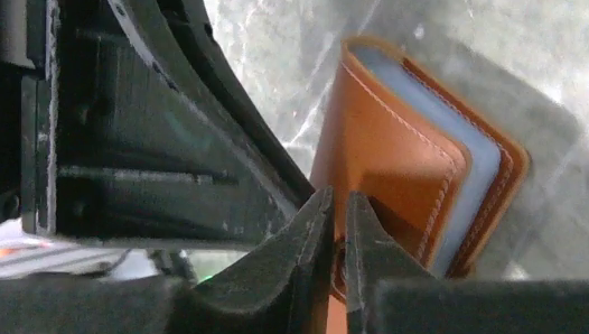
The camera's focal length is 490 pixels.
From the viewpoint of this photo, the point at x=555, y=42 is 11 centimetres away.
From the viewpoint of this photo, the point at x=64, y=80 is 14 centimetres away.
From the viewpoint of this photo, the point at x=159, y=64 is 14 centimetres away.
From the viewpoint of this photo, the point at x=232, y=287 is 8 centimetres away.
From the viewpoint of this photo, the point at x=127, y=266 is 50 centimetres away.
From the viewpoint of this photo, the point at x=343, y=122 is 15 centimetres away.
